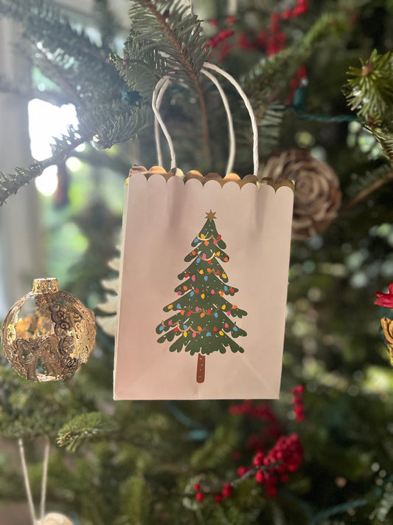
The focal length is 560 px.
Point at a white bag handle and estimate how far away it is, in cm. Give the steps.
Position in the image: (231, 80)
Edge pixels: (152, 102), (256, 131)
Size in the image = sqrt((256 - 152)^2 + (131 - 102)^2) = 108 px
True size ≈ 7.6 cm
Depth = focal length * true size / size in the image = 560 * 7.6 / 108 = 39.4 cm
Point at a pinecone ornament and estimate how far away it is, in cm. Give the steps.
Position in the image: (307, 190)
Edge pixels: (288, 151), (325, 229)
Size in the image = sqrt((325 - 288)^2 + (229 - 151)^2) = 86 px
True size ≈ 7.8 cm
Depth = focal length * true size / size in the image = 560 * 7.8 / 86 = 50.8 cm
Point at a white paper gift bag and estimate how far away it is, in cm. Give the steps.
Position in the image: (203, 286)
Edge pixels: (192, 397), (211, 176)
Size in the image = sqrt((211 - 192)^2 + (397 - 176)^2) = 222 px
True size ≈ 15.5 cm
Depth = focal length * true size / size in the image = 560 * 15.5 / 222 = 39.1 cm
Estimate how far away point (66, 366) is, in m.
0.395
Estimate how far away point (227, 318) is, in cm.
39.8
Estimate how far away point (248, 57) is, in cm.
67.7
